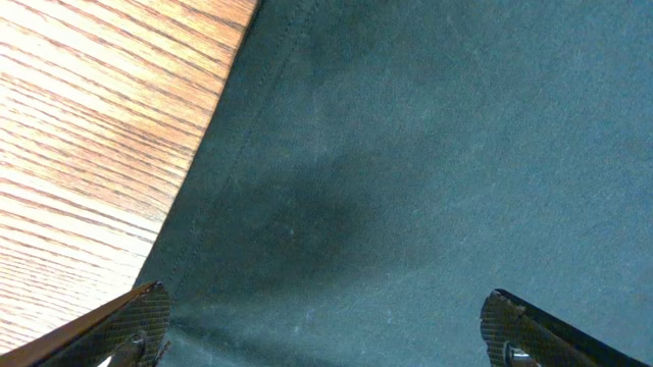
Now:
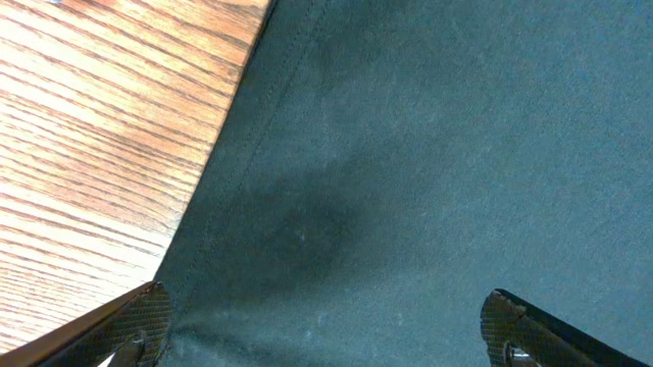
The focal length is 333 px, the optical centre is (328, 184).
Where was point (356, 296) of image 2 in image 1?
[346, 288]
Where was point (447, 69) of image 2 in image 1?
[441, 66]
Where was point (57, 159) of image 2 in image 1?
[60, 145]
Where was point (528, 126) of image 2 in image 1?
[522, 125]
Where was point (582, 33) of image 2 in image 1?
[579, 32]
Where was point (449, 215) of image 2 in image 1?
[440, 212]
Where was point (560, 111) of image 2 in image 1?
[555, 111]
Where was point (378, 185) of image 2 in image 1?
[369, 179]
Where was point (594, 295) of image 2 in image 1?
[586, 296]
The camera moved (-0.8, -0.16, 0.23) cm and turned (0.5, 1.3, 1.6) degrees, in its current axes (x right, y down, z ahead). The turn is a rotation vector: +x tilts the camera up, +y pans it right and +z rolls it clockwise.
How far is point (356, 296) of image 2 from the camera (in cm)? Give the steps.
Match in image 1: (346, 288)
Lens distortion: small
Corrected for the turn = (346, 288) rotated by (-0.5, -1.3, -1.6) degrees = (341, 291)
Parallax in x = 341 − 356 = -15 px
Pixels from centre = 341 − 328 = 13 px
Depth = (focal length × move right − pixels from centre × move ahead) ÷ parallax = (333 × (-0.8) − 13 × 0.23) ÷ (-15) = (-266.4 − 2.99) ÷ (-15) = -269.39 ÷ (-15) = 18.0 cm
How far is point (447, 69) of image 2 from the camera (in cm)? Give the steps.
Match in image 1: (441, 66)
Lens distortion: small
Corrected for the turn = (441, 66) rotated by (-0.5, -1.3, -1.6) degrees = (429, 67)
Parallax in x = 429 − 447 = -18 px
Pixels from centre = 429 − 328 = 101 px
Depth = (focal length × move right − pixels from centre × move ahead) ÷ parallax = (333 × (-0.8) − 101 × 0.23) ÷ (-18) = (-266.4 − 23.23) ÷ (-18) = -289.63 ÷ (-18) = 16.1 cm
